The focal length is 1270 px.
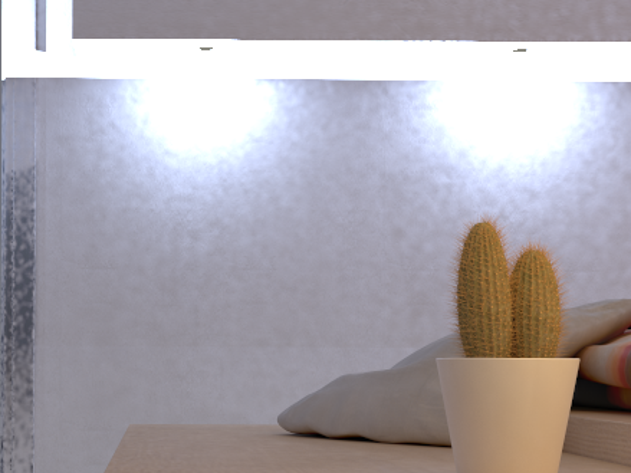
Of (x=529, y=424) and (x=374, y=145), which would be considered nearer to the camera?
(x=529, y=424)

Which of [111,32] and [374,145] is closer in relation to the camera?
[111,32]

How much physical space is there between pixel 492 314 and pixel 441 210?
9.00ft

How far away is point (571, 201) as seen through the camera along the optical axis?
4.10m

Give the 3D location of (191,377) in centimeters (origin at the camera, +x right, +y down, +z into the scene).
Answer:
(-38, 43, 390)

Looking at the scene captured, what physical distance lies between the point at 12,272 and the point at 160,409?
2.04 ft

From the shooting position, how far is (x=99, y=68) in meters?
3.97

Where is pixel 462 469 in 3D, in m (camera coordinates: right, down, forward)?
(0.15, 0.24, 1.31)

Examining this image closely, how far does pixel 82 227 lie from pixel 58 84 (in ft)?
1.48

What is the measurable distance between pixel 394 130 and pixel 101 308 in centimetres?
106

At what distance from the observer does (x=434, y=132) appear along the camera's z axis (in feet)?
13.4

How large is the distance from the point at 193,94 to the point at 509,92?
0.98 m

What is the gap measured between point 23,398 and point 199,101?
107cm

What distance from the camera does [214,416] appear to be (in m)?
3.90

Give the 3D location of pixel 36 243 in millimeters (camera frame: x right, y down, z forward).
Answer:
(-858, 19, 3886)

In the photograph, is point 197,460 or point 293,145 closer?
point 197,460

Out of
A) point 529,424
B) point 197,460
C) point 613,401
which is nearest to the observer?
point 529,424

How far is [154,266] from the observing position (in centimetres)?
392

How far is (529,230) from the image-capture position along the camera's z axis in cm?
407

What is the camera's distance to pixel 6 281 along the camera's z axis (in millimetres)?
3860

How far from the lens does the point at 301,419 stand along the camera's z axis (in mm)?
2154

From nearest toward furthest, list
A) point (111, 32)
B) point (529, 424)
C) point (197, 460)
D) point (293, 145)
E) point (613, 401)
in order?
point (529, 424) → point (197, 460) → point (613, 401) → point (111, 32) → point (293, 145)

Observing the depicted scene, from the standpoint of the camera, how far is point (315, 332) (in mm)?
3964
